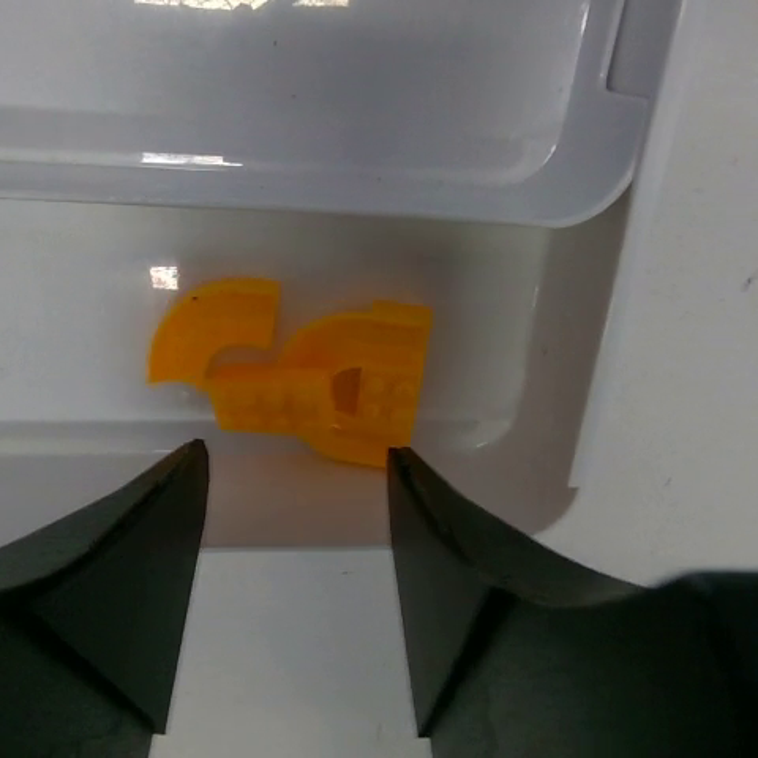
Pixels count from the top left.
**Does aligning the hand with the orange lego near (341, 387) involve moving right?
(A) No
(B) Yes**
B

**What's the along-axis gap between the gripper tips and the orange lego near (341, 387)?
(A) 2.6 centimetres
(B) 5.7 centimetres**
A

